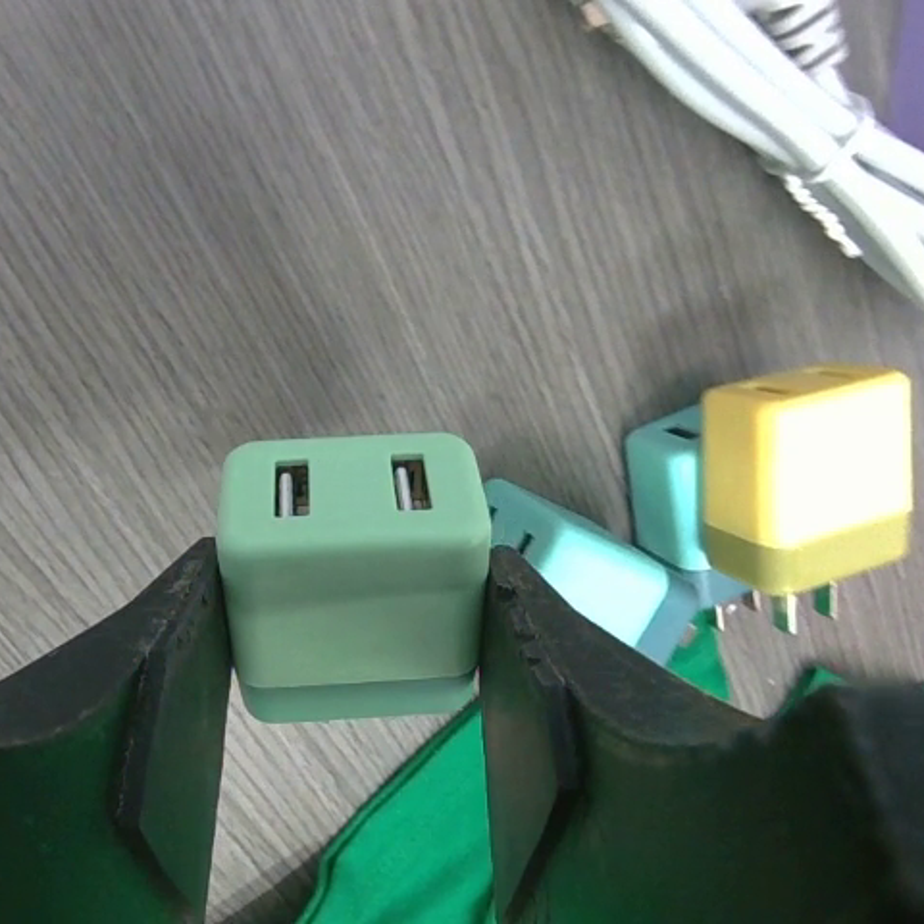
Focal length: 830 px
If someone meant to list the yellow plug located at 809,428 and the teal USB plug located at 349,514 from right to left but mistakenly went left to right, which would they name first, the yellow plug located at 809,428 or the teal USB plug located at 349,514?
the teal USB plug
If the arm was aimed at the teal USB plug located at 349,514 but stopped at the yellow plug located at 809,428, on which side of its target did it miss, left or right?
right
